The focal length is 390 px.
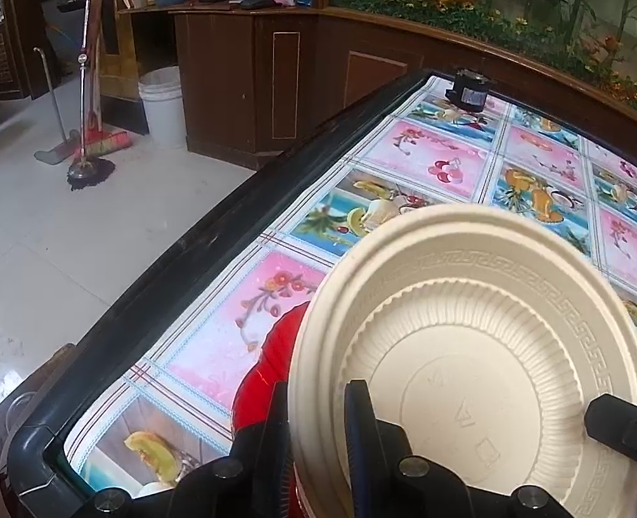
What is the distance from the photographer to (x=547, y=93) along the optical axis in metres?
1.071

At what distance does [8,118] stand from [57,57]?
816 mm

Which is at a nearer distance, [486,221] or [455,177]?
[486,221]

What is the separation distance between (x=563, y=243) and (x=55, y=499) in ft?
0.932

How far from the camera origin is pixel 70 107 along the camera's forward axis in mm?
2294

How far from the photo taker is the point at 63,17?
8.891 ft

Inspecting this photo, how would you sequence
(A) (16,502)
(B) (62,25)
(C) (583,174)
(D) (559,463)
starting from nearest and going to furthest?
(D) (559,463) < (A) (16,502) < (C) (583,174) < (B) (62,25)

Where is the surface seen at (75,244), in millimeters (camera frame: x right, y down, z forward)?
(-963, -76, 1337)

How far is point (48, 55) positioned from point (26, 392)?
3.528 meters

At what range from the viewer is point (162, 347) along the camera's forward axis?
23.5 cm

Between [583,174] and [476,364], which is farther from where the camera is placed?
[583,174]

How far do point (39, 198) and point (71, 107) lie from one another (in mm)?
1192

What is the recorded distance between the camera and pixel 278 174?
0.383 metres

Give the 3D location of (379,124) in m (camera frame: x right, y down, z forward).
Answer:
(0.078, -0.175, 0.484)

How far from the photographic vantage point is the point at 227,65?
1419 millimetres

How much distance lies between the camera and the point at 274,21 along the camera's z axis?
126.8 centimetres

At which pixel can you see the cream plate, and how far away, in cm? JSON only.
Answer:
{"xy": [471, 376], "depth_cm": 15.0}

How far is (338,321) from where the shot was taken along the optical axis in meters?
0.113
